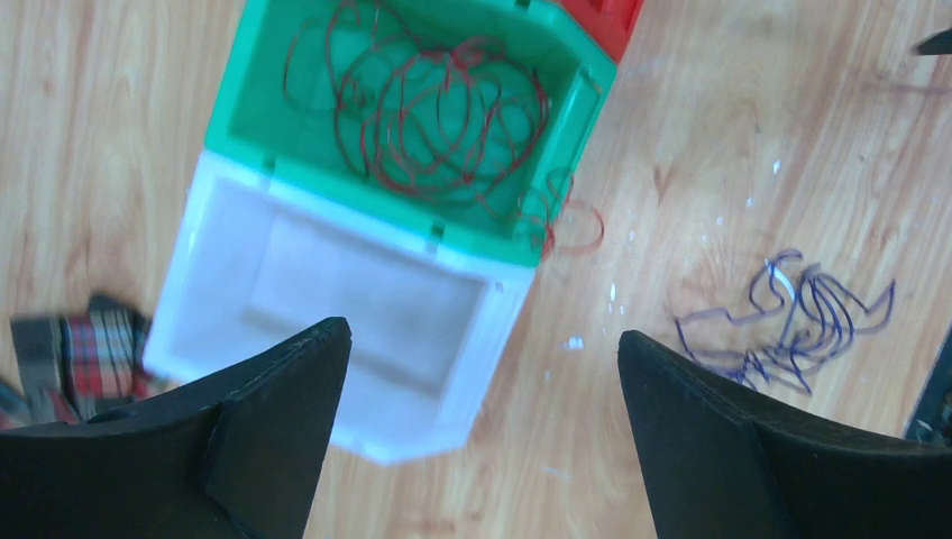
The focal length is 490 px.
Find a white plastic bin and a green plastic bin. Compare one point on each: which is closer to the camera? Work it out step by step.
White plastic bin: pixel (285, 261), depth: about 32.2 cm
Green plastic bin: pixel (547, 39), depth: about 23.6 cm
Comparison: 23.6 < 32.2
Closer to the camera: green plastic bin
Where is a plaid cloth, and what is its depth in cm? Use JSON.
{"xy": [84, 376], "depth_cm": 32.8}
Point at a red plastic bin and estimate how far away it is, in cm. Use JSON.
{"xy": [613, 34], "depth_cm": 25.0}
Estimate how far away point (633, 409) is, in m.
0.132
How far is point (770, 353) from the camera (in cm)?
31.4
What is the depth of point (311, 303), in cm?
32.5
